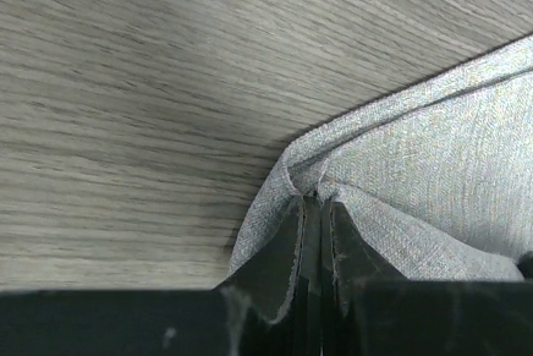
Is the cloth @ column 471, row 170 positioned less than 14 cm from the arm's fingertips?
Answer:
Yes
